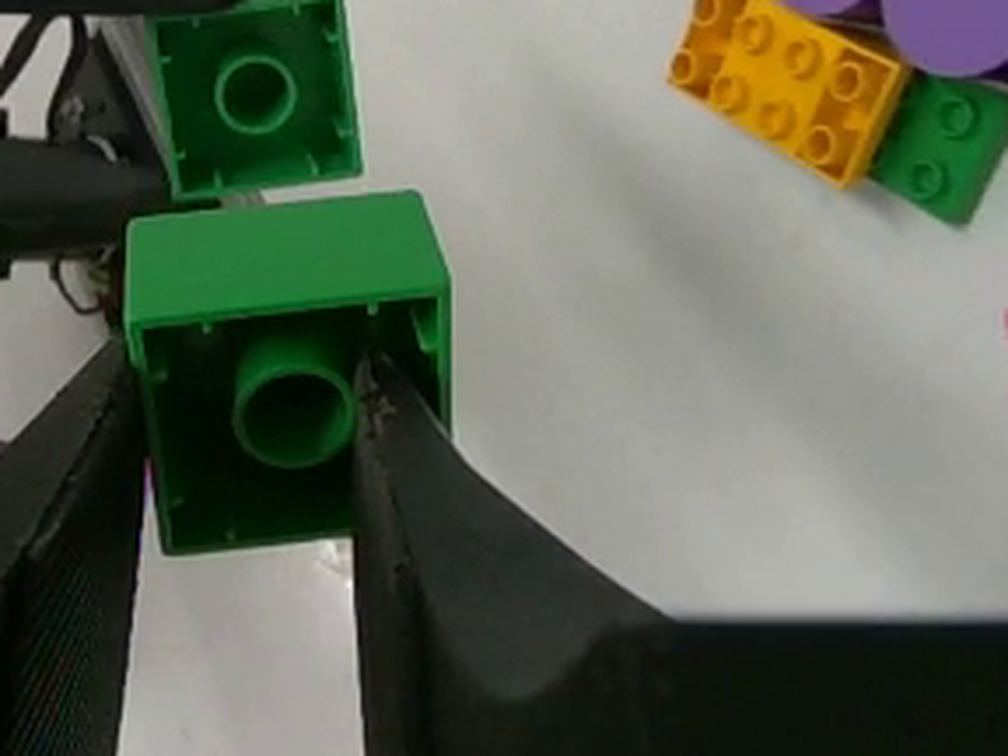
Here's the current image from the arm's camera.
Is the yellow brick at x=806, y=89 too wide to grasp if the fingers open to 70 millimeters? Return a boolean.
False
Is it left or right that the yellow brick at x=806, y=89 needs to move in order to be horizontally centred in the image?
left
